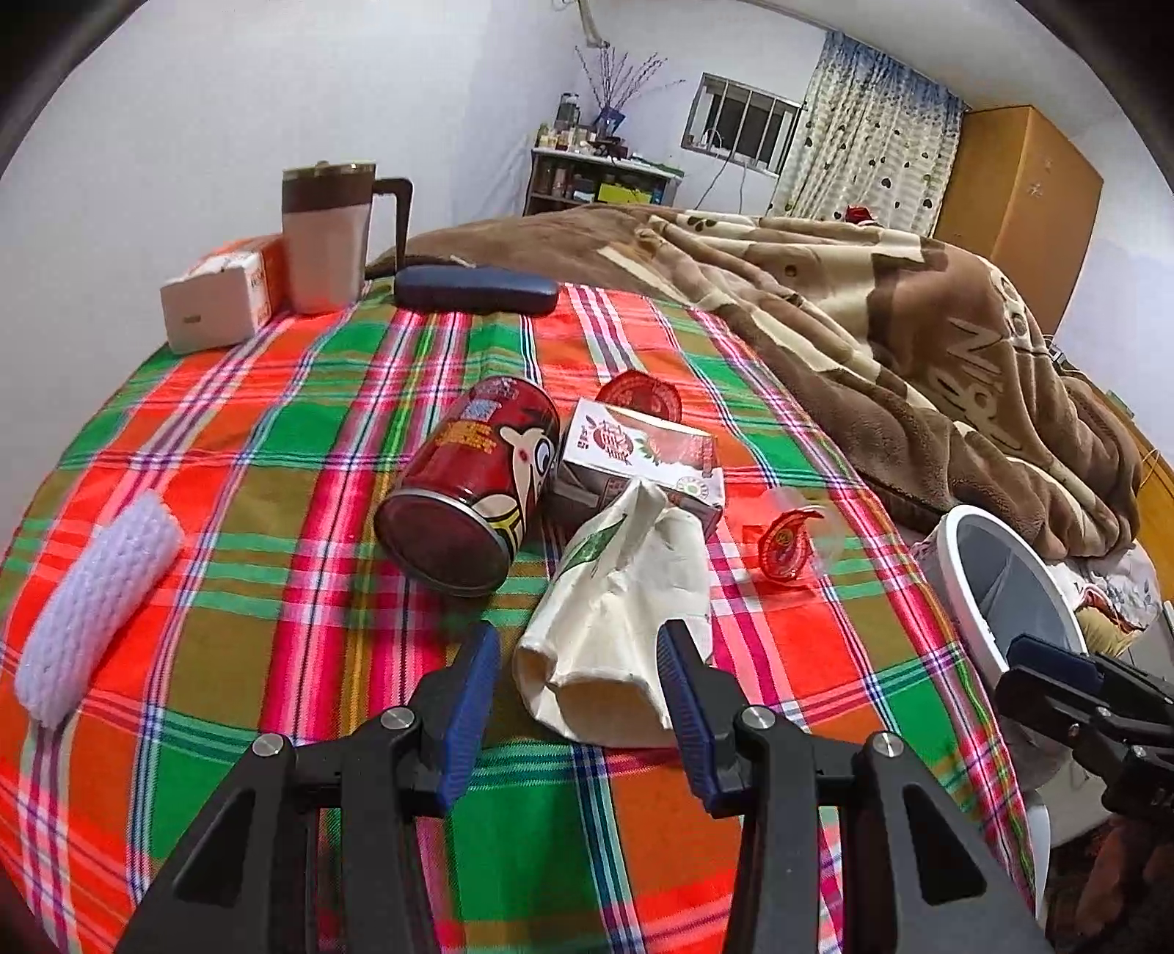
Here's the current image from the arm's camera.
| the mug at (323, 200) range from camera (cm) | 25.4 |
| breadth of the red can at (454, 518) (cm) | 4.6 |
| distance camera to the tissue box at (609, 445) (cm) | 19.2 |
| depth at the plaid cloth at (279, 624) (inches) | 5.4 |
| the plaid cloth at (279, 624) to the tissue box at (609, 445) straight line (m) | 0.152 |
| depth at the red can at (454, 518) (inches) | 5.3 |
